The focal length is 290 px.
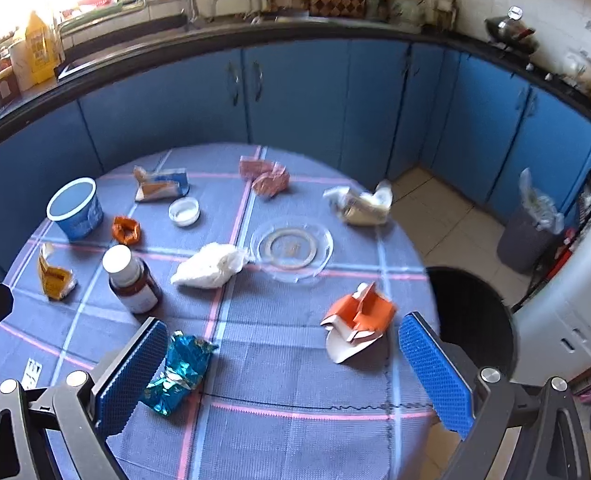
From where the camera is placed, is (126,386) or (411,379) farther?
(411,379)

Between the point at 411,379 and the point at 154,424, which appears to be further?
the point at 411,379

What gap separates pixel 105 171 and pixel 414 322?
0.638m

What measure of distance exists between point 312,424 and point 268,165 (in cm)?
32.1

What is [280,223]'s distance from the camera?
34.8 cm

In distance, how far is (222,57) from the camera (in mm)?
520

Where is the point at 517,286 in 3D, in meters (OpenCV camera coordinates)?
(0.999, 0.210, 0.986)

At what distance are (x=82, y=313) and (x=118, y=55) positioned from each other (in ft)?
1.707

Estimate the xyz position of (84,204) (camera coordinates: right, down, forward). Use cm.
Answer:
(-27.2, -4.5, 29.4)

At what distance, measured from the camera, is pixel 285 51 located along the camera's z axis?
0.601 m

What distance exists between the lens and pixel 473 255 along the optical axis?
1.106m

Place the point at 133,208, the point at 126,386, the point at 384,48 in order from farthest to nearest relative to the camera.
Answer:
1. the point at 384,48
2. the point at 133,208
3. the point at 126,386

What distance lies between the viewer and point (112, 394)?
62 mm

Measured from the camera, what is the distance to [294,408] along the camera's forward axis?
0.205 meters

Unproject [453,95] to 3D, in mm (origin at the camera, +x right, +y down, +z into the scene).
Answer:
(785, -699, 1115)

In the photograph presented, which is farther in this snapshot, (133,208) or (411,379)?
(133,208)

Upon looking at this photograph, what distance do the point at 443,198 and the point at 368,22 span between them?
95.8 centimetres

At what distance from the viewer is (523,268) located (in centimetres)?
99.7

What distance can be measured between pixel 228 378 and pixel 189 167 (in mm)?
334

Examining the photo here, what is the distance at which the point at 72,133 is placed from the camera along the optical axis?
0.405 m

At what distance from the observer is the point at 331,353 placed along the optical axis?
0.238 m

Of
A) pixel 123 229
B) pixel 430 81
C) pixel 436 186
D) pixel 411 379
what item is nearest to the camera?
pixel 411 379

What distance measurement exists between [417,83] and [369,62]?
37.2cm
